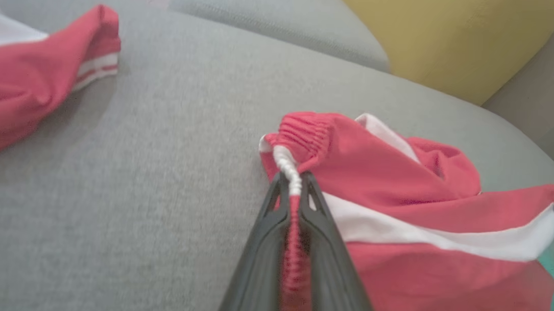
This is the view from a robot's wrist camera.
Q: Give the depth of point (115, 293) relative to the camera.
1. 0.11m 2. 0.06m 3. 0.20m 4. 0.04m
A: 1
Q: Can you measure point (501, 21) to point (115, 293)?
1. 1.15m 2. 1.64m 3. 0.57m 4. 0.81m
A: 4
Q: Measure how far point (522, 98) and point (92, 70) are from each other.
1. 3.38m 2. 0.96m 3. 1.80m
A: 2
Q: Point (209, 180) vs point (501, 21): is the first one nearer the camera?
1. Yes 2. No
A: 1
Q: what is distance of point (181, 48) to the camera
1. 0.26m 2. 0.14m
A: 1
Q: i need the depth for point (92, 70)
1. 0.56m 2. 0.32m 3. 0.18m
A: 3
